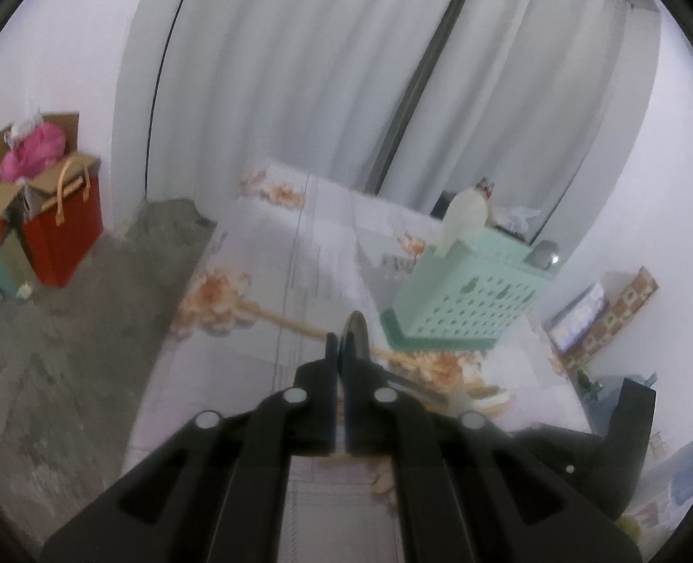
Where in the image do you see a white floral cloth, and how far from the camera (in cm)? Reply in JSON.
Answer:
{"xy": [321, 238], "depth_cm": 41.8}

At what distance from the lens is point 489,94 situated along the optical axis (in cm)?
82.5

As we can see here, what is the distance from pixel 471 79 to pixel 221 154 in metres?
1.04

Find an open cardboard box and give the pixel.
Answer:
(25, 165)

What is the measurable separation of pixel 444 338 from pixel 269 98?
1.00 metres

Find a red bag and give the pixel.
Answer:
(64,229)

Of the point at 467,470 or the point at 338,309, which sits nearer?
the point at 467,470

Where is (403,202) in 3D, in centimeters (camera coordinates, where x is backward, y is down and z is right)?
(-111.3, -32.4, 23.9)

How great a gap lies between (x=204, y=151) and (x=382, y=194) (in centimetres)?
76.5

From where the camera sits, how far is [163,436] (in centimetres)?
14.7

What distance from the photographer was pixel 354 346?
114mm

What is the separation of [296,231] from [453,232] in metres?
0.24

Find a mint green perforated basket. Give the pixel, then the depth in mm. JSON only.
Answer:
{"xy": [467, 297], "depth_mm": 266}

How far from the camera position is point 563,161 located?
1.13 m

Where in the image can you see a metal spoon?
(356, 331)

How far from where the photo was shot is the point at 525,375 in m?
0.35

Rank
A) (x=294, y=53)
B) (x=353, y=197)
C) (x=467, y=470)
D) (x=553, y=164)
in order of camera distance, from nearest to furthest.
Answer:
1. (x=467, y=470)
2. (x=353, y=197)
3. (x=294, y=53)
4. (x=553, y=164)

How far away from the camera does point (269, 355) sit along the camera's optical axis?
9.38 inches

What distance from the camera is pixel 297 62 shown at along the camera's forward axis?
765 millimetres

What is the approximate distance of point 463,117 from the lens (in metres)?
0.92

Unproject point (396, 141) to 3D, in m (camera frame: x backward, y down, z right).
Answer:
(-0.987, -0.544, 0.197)

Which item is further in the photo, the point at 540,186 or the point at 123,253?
the point at 540,186
